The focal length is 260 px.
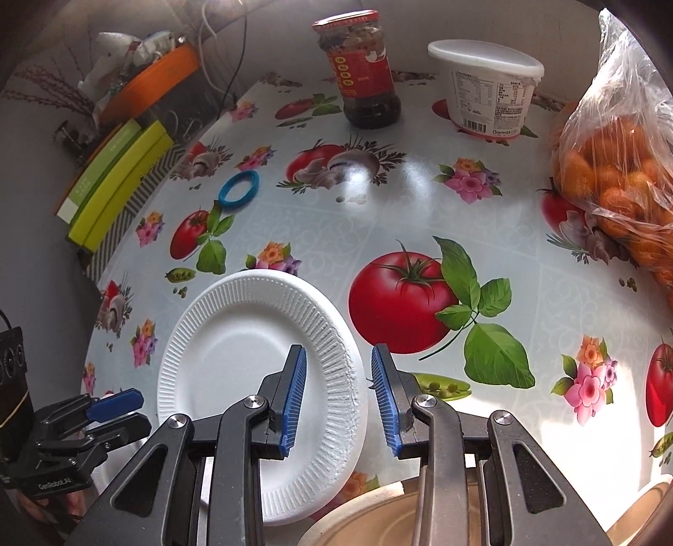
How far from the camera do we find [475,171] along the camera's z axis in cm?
18.4

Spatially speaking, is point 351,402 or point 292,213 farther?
point 292,213

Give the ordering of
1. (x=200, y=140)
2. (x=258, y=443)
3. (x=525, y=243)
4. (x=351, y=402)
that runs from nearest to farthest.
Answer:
(x=258, y=443)
(x=351, y=402)
(x=525, y=243)
(x=200, y=140)

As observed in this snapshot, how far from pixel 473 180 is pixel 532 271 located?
0.297ft

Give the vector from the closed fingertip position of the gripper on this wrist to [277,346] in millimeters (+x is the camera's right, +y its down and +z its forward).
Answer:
(-39, 3, 35)

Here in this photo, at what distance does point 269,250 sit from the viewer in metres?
0.209

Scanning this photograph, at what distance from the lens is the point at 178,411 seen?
0.528 ft

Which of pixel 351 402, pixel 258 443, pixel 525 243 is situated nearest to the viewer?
pixel 258 443

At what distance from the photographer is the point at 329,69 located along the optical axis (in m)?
0.345

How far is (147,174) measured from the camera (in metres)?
0.368

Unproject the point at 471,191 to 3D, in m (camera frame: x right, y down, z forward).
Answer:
(0.107, -0.075, 0.176)

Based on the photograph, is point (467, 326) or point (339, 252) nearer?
point (467, 326)

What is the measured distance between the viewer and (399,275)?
16.5 centimetres

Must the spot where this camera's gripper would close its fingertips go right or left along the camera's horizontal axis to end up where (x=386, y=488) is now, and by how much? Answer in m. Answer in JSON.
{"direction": "right", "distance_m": 0.018}

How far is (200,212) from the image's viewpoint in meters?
0.274

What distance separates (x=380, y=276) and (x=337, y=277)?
0.096 ft

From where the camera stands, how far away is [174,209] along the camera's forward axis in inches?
12.01

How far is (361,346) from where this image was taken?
0.500 feet

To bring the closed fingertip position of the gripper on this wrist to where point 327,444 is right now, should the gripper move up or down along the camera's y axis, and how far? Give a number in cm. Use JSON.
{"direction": "down", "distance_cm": 4.7}

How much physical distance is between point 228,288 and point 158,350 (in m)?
0.114

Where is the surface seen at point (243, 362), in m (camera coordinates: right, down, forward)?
(-0.065, 0.054, 0.167)

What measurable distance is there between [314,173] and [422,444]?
0.238 metres

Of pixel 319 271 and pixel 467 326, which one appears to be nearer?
pixel 467 326

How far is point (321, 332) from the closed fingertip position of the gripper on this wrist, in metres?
0.020

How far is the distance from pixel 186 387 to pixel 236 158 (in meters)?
0.292

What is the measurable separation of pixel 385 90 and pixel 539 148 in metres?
0.171

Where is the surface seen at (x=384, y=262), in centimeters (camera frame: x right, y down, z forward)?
(3.2, -1.5, 17.2)
